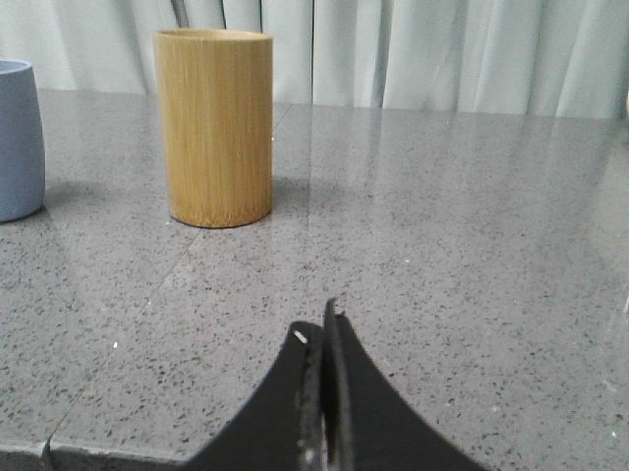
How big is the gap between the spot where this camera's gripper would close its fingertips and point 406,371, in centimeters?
12.7

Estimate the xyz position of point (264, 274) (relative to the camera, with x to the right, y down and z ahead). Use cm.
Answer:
(-2.9, 3.2, 30.5)

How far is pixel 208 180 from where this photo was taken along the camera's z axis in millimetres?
342

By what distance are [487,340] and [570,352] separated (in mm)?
40

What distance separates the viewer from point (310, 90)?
75.3 cm

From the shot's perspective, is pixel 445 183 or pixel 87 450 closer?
pixel 87 450

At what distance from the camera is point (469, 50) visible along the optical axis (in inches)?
28.07

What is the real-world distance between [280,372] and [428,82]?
0.712 m

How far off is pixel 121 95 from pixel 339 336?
2.523 feet

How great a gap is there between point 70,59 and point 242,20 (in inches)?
11.30

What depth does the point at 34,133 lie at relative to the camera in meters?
0.351

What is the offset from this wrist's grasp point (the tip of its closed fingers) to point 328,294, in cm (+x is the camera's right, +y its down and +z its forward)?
(0.7, 1.0, 16.9)

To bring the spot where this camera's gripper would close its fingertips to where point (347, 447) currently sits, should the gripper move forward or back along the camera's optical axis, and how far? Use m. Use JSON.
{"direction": "back", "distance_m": 0.051}

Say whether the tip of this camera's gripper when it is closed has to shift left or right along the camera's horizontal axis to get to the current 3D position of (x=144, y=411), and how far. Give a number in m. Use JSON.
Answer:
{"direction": "left", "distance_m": 0.073}

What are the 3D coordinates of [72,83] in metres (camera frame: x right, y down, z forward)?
(-0.388, -0.228, 0.792)

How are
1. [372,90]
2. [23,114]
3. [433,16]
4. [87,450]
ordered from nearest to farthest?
[87,450] → [23,114] → [433,16] → [372,90]

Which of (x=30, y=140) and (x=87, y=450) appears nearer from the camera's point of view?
(x=87, y=450)

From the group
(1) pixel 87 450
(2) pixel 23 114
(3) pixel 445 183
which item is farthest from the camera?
(3) pixel 445 183

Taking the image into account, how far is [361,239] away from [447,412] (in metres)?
0.159

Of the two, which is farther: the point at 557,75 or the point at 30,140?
the point at 557,75

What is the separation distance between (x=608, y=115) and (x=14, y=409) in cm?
79.2

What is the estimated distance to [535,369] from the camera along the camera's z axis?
234 millimetres

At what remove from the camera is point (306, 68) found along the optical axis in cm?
73.6

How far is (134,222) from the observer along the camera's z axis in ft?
1.200

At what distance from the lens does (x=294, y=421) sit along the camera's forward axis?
0.073m

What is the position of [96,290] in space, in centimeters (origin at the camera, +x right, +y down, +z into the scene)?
(-12.5, 3.9, 28.3)

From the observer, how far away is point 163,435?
0.637 feet
